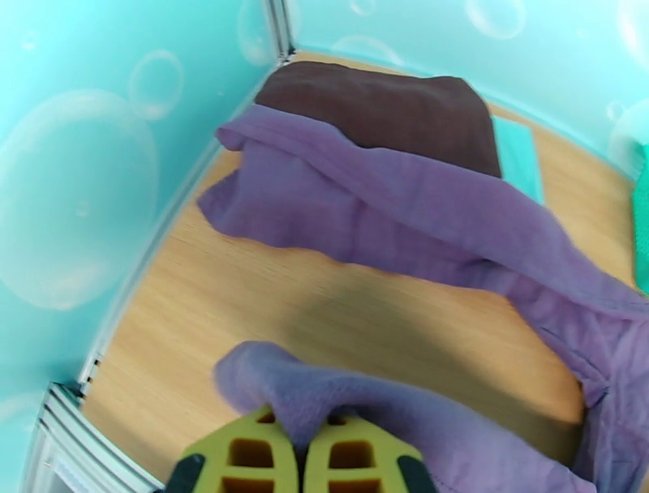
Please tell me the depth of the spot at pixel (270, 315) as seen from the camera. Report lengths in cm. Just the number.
37.2
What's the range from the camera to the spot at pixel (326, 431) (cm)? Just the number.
7.1
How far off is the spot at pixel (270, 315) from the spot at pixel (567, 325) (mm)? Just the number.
367
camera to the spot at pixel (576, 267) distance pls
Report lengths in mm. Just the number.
312
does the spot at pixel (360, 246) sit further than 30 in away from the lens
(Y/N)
N
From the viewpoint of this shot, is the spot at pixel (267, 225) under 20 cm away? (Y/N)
N
